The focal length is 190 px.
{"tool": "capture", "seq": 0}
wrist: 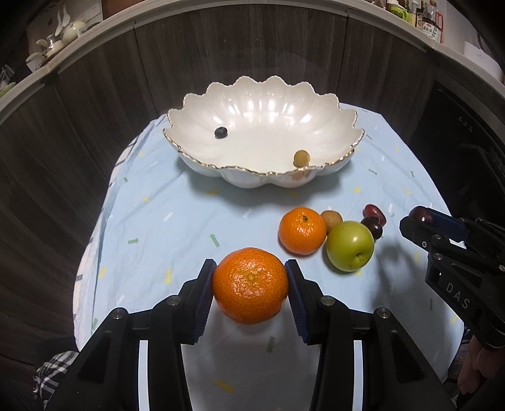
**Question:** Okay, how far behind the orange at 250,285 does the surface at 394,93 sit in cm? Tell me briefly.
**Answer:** Around 35.7 centimeters deeper.

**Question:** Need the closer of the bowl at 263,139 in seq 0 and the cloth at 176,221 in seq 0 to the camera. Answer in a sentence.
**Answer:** That's the cloth.

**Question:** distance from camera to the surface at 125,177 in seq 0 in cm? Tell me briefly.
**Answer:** Approximately 25.6 centimeters.

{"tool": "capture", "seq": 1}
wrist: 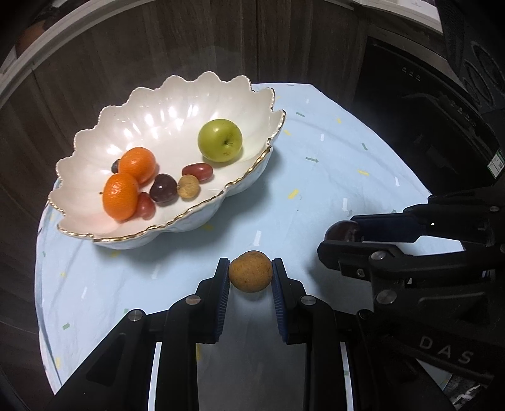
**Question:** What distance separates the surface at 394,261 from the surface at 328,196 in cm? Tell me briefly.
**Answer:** Estimated: 13.7 centimeters.

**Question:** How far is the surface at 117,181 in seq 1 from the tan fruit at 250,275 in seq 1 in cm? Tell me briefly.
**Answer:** Looks like 14.9 centimeters.

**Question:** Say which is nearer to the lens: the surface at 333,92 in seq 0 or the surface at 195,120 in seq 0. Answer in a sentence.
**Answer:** The surface at 195,120 in seq 0 is closer to the camera.

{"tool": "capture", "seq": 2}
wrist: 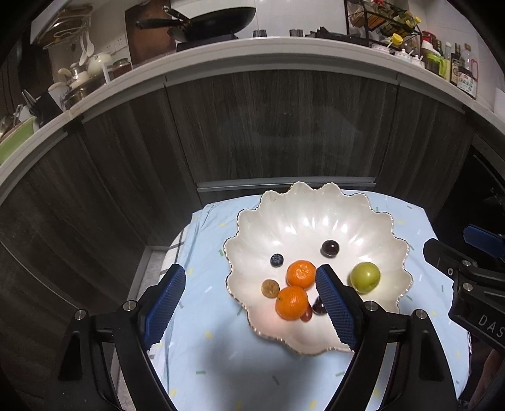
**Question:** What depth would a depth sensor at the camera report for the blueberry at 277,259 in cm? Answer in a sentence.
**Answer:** It's about 30.0 centimeters away.

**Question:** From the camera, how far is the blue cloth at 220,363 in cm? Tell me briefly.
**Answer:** 20.7 centimeters or so.

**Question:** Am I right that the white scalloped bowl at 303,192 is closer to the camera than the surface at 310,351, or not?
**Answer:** no

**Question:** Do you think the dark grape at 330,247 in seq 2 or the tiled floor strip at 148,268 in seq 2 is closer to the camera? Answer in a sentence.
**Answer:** The nearer one is the dark grape.

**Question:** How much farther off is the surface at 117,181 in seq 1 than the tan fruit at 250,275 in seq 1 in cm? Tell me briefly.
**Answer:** 4.9 centimeters, approximately.

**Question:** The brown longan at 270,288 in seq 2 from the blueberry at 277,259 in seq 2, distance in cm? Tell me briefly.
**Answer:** 5.4 centimeters or so.

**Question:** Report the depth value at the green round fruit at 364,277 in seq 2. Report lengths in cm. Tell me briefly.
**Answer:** 23.0 centimeters from the camera.

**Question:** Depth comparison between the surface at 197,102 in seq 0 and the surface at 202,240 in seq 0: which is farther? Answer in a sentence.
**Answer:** The farther one is the surface at 197,102 in seq 0.

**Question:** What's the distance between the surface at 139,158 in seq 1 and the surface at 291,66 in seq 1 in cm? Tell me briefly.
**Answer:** Estimated: 54.3 centimeters.

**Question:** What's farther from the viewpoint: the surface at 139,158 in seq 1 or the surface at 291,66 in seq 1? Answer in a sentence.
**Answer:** That's the surface at 291,66 in seq 1.

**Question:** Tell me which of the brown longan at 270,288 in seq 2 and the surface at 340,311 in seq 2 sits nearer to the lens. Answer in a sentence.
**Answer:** It looks like the surface at 340,311 in seq 2 is nearer.

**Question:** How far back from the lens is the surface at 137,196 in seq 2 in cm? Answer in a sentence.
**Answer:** It's roughly 63.2 centimeters from the lens.

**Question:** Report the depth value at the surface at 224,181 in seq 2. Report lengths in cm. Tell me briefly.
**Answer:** Approximately 57.5 centimeters.

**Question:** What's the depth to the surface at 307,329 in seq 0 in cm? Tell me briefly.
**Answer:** About 6.4 centimeters.

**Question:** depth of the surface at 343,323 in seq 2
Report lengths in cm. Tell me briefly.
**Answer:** Around 7.0 centimeters.

